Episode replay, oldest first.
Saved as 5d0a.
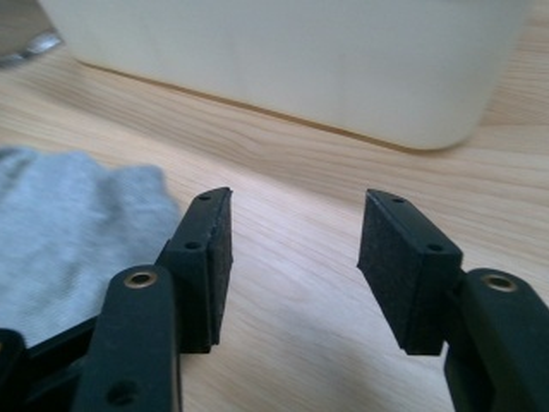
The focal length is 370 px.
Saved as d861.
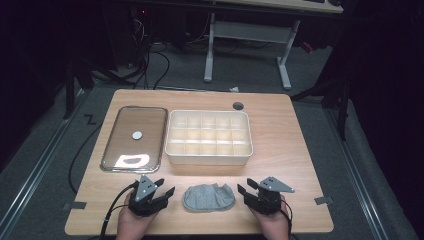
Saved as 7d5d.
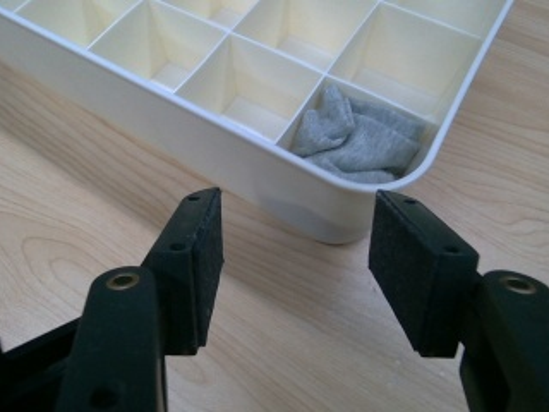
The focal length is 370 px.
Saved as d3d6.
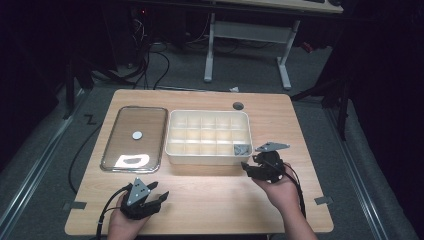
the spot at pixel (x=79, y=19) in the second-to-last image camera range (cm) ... 23.8
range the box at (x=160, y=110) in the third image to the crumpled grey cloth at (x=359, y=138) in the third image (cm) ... 10.1
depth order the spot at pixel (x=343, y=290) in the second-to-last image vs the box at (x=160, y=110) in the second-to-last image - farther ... spot at pixel (x=343, y=290) in the second-to-last image
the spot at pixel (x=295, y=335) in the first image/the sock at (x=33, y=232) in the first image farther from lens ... sock at (x=33, y=232) in the first image
